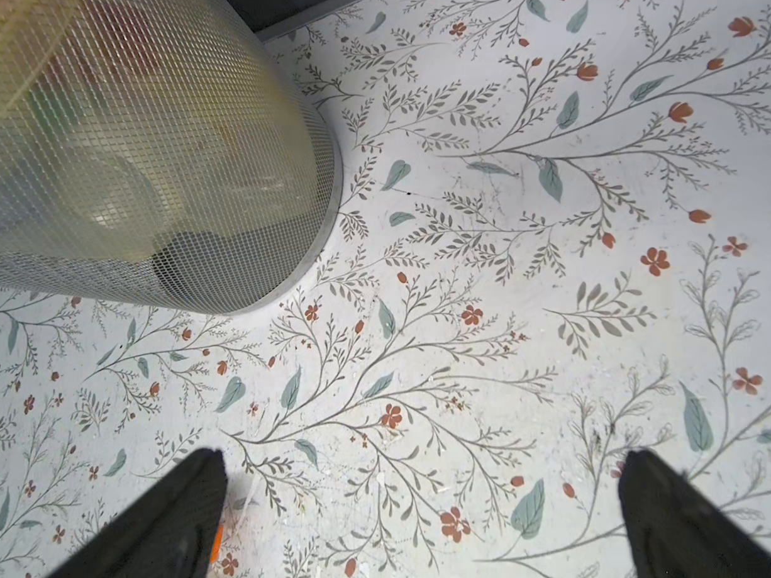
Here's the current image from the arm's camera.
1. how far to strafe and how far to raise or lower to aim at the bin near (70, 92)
153 mm to the left / 58 mm up
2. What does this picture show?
Two dark, blurry gripper fingers are held over a white surface patterned with leaves and small red flowers, with a silvery mesh container holding some items at the upper left and a partly hidden orange and whitish object near the left finger.
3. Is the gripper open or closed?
The gripper is open, with a wide gap between its two fingers.
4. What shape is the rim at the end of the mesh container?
The rim is rounded, curving like part of a circle.
